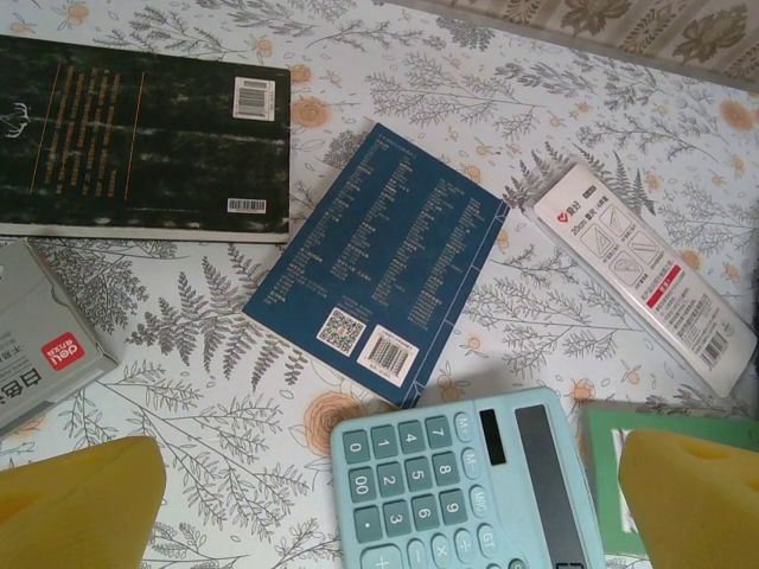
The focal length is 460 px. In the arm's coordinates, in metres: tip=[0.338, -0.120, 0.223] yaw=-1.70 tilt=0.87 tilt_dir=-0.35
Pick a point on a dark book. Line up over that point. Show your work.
Dark book: pixel (131, 136)
Spot straight below the gripper: (304, 468)
Offset right in the picture: about -0.131 m
Offset up in the picture: about 0.209 m
Picture right, in the arm's axes = (cos(yaw), sin(yaw)) = (cos(-1.70), sin(-1.70)) = (-0.129, -0.992)
Picture up, in the arm's axes = (-sin(yaw), cos(yaw)) = (0.992, -0.129)
Move = offset right * picture right + offset up * picture up = -0.131 * (-0.129, -0.992) + 0.209 * (0.992, -0.129) = (0.224, 0.103) m
Goal = tip + move = (0.338, -0.120) + (0.224, 0.103) = (0.562, -0.017) m
Length of the move = sqrt(0.224^2 + 0.103^2) = 0.247 m
Lined up before moving (within 0.02 m)? 0.247 >= 0.02, so no
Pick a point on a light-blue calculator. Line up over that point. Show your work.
Light-blue calculator: pixel (457, 485)
Spot straight below the gripper: (304, 468)
Offset right in the picture: about 0.087 m
Offset up in the picture: about -0.011 m
Picture right, in the arm's axes = (cos(yaw), sin(yaw)) = (cos(-1.70), sin(-1.70)) = (-0.129, -0.992)
Picture up, in the arm's axes = (-sin(yaw), cos(yaw)) = (0.992, -0.129)
Move = offset right * picture right + offset up * picture up = 0.087 * (-0.129, -0.992) + (-0.011) * (0.992, -0.129) = (-0.022, -0.085) m
Goal = tip + move = (0.338, -0.120) + (-0.022, -0.085) = (0.316, -0.205) m
Length of the move = sqrt((-0.022)^2 + (-0.085)^2) = 0.088 m
Lined up before moving (within 0.02 m)? 0.088 >= 0.02, so no
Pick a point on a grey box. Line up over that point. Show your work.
Grey box: pixel (36, 338)
Spot straight below the gripper: (304, 468)
Offset right in the picture: about -0.146 m
Offset up in the picture: about 0.063 m
Picture right, in the arm's axes = (cos(yaw), sin(yaw)) = (cos(-1.70), sin(-1.70)) = (-0.129, -0.992)
Picture up, in the arm's axes = (-sin(yaw), cos(yaw)) = (0.992, -0.129)
Move = offset right * picture right + offset up * picture up = -0.146 * (-0.129, -0.992) + 0.063 * (0.992, -0.129) = (0.081, 0.137) m
Goal = tip + move = (0.338, -0.120) + (0.081, 0.137) = (0.419, 0.017) m
Length of the move = sqrt(0.081^2 + 0.137^2) = 0.159 m
Lined up before moving (within 0.02 m)? 0.159 >= 0.02, so no
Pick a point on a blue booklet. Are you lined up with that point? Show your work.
Blue booklet: pixel (380, 261)
Spot straight below the gripper: (304, 468)
Offset right in the picture: about 0.043 m
Offset up in the picture: about 0.136 m
Picture right, in the arm's axes = (cos(yaw), sin(yaw)) = (cos(-1.70), sin(-1.70)) = (-0.129, -0.992)
Picture up, in the arm's axes = (-sin(yaw), cos(yaw)) = (0.992, -0.129)
Move = offset right * picture right + offset up * picture up = 0.043 * (-0.129, -0.992) + 0.136 * (0.992, -0.129) = (0.129, -0.060) m
Goal = tip + move = (0.338, -0.120) + (0.129, -0.060) = (0.467, -0.180) m
Length of the move = sqrt(0.129^2 + (-0.060)^2) = 0.142 m
Lined up (within 0.02 m)? 0.142 >= 0.02, so no
